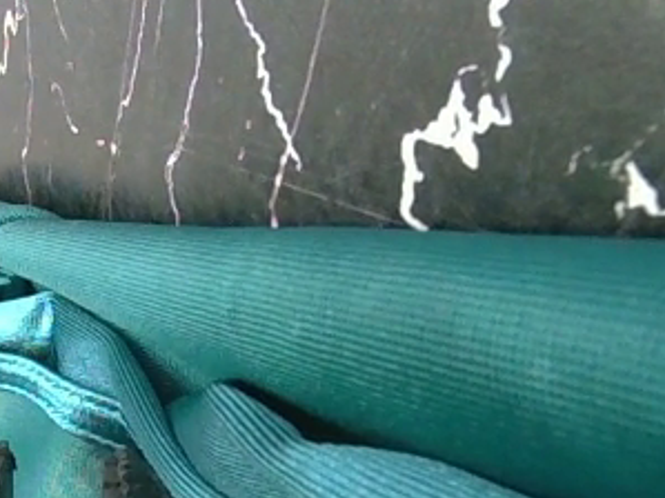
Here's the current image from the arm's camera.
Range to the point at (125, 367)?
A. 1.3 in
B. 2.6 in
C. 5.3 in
C
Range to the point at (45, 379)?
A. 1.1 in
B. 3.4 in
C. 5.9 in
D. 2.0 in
C
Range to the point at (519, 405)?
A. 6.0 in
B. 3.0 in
B
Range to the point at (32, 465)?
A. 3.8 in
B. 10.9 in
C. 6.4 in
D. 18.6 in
C
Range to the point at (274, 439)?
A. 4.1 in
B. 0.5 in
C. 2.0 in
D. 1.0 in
A
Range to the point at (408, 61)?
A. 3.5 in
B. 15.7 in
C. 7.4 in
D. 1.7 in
A
